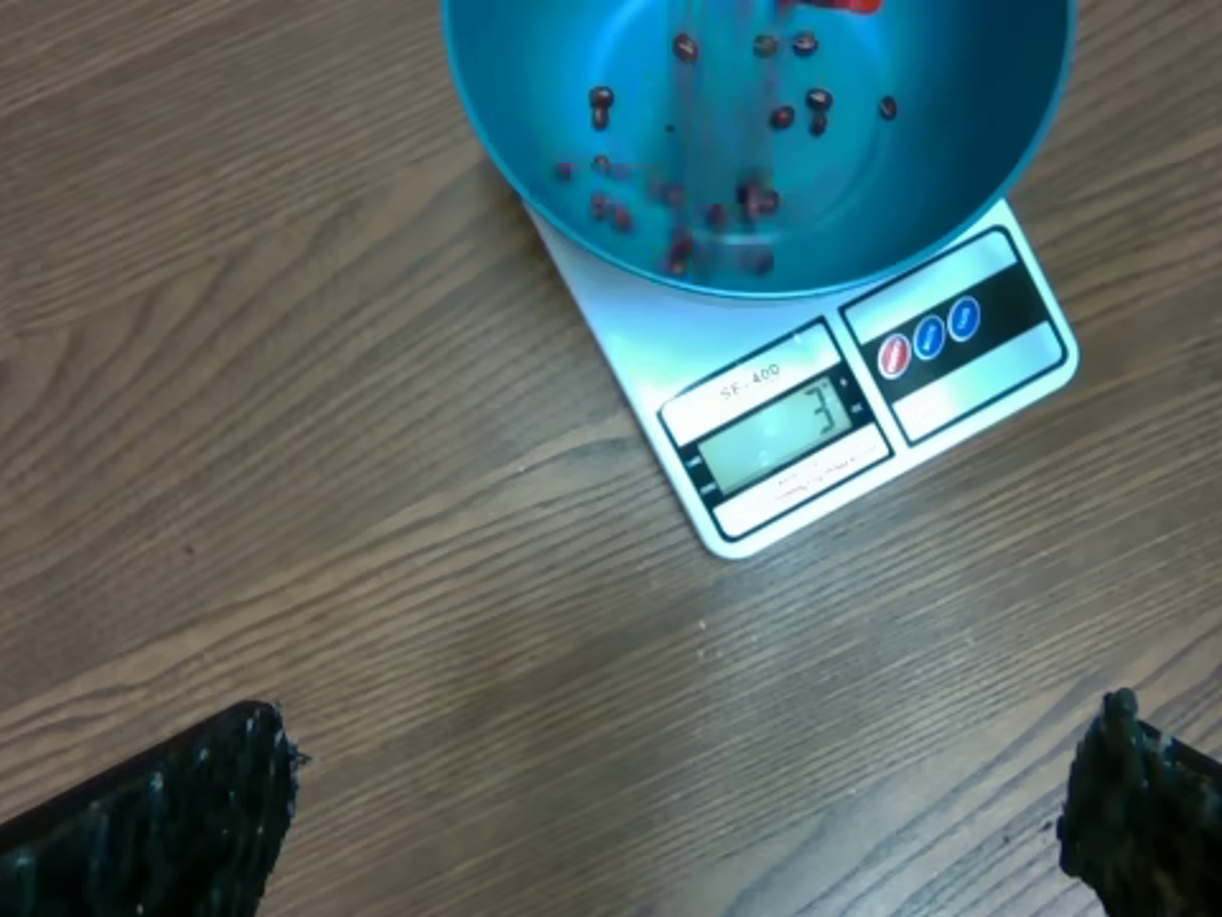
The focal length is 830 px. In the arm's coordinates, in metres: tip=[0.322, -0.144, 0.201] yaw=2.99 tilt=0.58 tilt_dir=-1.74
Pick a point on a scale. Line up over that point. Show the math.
Scale: pixel (948, 383)
Spot straight below the gripper: (686, 623)
Gap right in the image ≈ 0.092 m
Gap up in the image ≈ 0.086 m
Image right, in the arm's axes = (cos(yaw), sin(yaw)) = (cos(2.99), sin(2.99)) = (-0.989, 0.151)
Image up, in the arm's axes = (-sin(yaw), cos(yaw)) = (-0.151, -0.989)
Move = gap right × image right + gap up × image up = 0.092 × (-0.989, 0.151) + 0.086 × (-0.151, -0.989) = (-0.104, -0.071) m
Target = tip + move = (0.322, -0.144) + (-0.104, -0.071) = (0.218, -0.215) m
Distance to move = √((-0.104)² + (-0.071)²) = 0.126 m
Lined up to begin with (within 0.02 m)? 0.126 ≥ 0.02, so no
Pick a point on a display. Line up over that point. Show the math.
Display: pixel (767, 439)
Spot straight below the gripper: (686, 623)
Gap right in the image ≈ 0.028 m
Gap up in the image ≈ 0.065 m
Image right, in the arm's axes = (cos(yaw), sin(yaw)) = (cos(2.99), sin(2.99)) = (-0.989, 0.151)
Image up, in the arm's axes = (-sin(yaw), cos(yaw)) = (-0.151, -0.989)
Move = gap right × image right + gap up × image up = 0.028 × (-0.989, 0.151) + 0.065 × (-0.151, -0.989) = (-0.038, -0.060) m
Target = tip + move = (0.322, -0.144) + (-0.038, -0.060) = (0.284, -0.204) m
Distance to move = √((-0.038)² + (-0.060)²) = 0.071 m
Lined up to begin with (within 0.02 m)? 0.071 ≥ 0.02, so no
